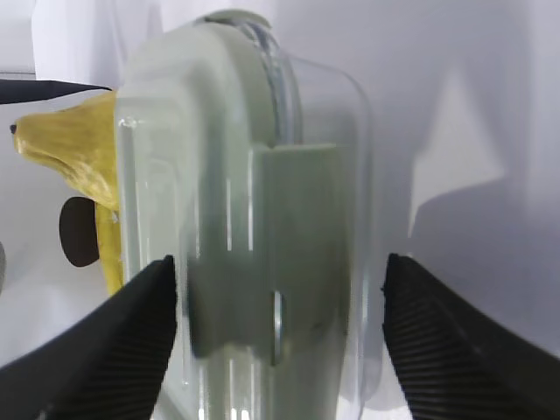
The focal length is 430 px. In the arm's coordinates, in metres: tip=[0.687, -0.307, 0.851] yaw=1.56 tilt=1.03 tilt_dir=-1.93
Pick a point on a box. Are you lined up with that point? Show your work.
Box: at (254, 254)
Going straight down, the gripper lands at: (277, 284)
Gap right in the image ≈ 0.017 m (measured in the arm's xy plane; from this camera angle, the point appears left of the landing spot)
Gap up in the image ≈ 0.015 m
Image right, in the arm's axes = (cos(yaw), sin(yaw)) = (cos(1.56), sin(1.56)) = (0.011, 1.000)
Image up, in the arm's axes = (-sin(yaw), cos(yaw)) = (-1.000, 0.011)
Move = gap right * image right + gap up * image up = 0.017 * (0.011, 1.000) + 0.015 * (-1.000, 0.011) = (-0.015, 0.017) m
New position = tip + move = (0.687, -0.307) + (-0.015, 0.017) = (0.672, -0.290) m
Length of the move = sqrt((-0.015)^2 + 0.017^2) = 0.023 m
Lined up (within 0.02 m)? 0.023 >= 0.02, so no
